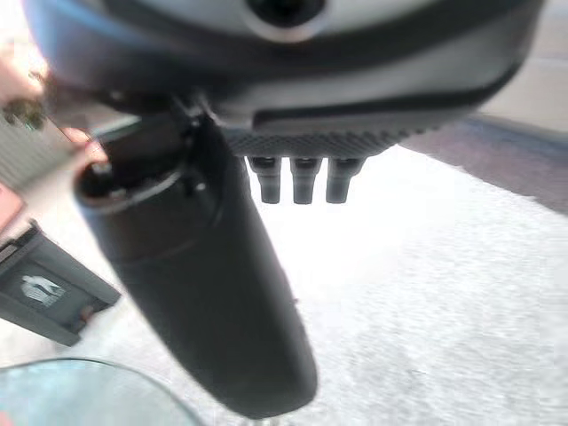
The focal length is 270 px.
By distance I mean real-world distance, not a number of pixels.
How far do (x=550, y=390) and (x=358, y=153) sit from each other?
0.482m

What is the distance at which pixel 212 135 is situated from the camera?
0.200ft

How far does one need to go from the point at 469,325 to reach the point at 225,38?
21.42 inches

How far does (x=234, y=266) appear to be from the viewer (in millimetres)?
66

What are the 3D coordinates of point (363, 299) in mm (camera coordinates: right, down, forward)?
(167, 165, 559)

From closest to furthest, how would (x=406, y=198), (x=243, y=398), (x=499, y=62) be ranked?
(x=499, y=62)
(x=243, y=398)
(x=406, y=198)

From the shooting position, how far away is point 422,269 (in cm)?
54.6

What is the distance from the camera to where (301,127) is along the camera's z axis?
65 millimetres

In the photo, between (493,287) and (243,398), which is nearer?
(243,398)

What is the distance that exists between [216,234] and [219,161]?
0.66 inches

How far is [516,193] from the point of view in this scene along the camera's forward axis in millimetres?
565

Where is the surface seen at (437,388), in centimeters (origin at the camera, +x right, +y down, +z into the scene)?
(23.4, 25.4, 40.5)

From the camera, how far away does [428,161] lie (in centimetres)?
74.9

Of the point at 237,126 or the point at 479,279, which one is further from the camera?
the point at 479,279

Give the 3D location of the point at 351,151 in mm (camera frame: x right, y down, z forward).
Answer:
(22, -23, 88)

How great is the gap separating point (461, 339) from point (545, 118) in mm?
531

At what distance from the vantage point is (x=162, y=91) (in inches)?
2.08

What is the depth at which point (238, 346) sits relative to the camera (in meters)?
0.073

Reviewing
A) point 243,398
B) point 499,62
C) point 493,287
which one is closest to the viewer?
point 499,62

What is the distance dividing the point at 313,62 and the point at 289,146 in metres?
0.028

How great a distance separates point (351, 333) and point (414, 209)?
33.7 centimetres

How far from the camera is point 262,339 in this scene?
0.076 metres

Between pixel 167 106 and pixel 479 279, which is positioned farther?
pixel 479 279
